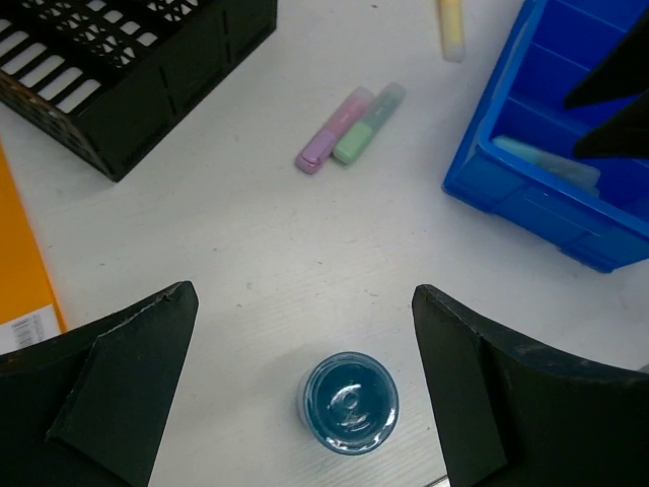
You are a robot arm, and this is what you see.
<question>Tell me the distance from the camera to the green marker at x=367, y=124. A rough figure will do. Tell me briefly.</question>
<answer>Close to 0.40 m.</answer>
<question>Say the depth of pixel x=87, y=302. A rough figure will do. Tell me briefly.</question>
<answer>Roughly 0.33 m from the viewpoint.</answer>
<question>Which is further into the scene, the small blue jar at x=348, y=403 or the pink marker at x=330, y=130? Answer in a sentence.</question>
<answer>The pink marker is farther.</answer>
